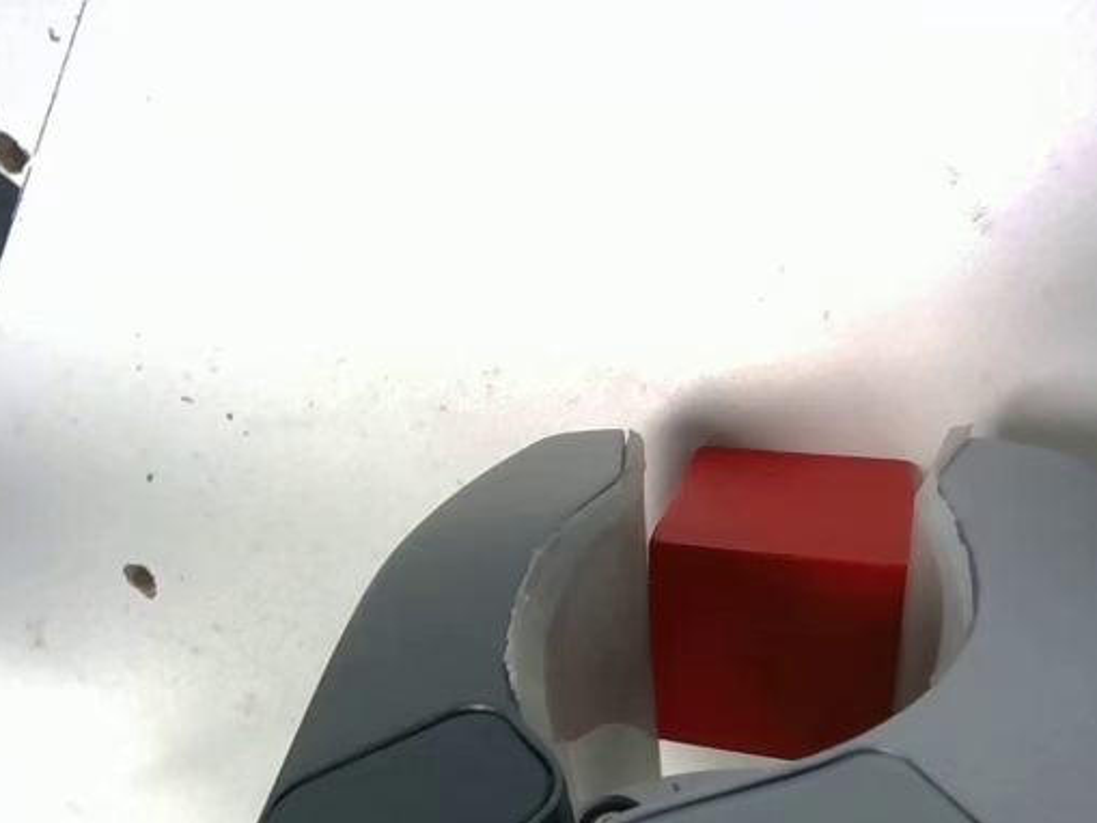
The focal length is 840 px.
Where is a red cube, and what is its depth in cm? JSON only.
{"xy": [783, 600], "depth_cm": 12.2}
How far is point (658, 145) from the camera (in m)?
0.14
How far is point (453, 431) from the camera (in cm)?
17.6
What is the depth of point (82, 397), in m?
0.20
